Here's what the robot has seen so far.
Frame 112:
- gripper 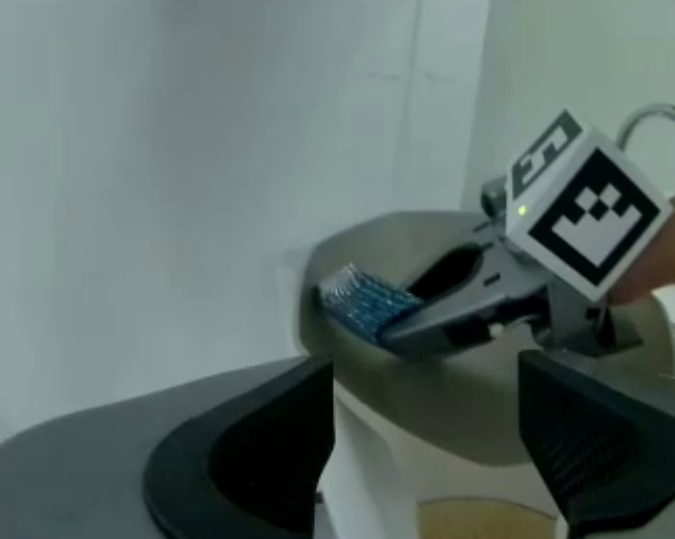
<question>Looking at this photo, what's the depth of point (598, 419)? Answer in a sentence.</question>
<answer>The distance between the lens and point (598, 419) is 50mm.</answer>
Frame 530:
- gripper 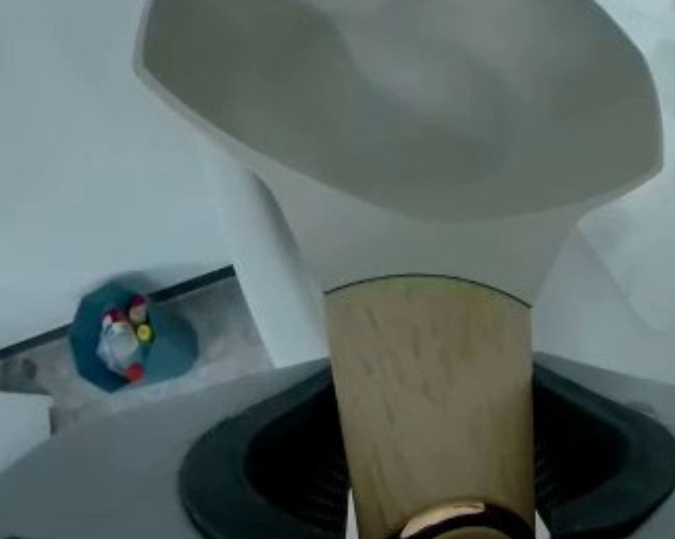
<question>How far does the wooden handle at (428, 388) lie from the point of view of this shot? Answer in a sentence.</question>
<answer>The distance between the lens and the wooden handle at (428, 388) is 82mm.</answer>
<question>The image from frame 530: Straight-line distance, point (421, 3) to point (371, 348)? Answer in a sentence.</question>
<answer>Point (371, 348) lies at a distance from point (421, 3) of about 284mm.</answer>
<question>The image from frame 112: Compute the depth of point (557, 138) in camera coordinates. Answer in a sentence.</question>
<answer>Point (557, 138) is at a depth of 122mm.</answer>
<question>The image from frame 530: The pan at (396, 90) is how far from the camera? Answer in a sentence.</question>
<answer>Along the camera's viewing axis, the pan at (396, 90) is 206mm out.</answer>
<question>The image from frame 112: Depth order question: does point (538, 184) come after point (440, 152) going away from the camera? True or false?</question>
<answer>false</answer>
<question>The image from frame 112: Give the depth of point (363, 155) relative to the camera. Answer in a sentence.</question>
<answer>Point (363, 155) appears at a camera distance of 358mm.</answer>
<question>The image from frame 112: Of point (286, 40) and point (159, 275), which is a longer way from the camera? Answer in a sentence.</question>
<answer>Looking at point (286, 40) and point (159, 275), the one further back is point (159, 275).</answer>
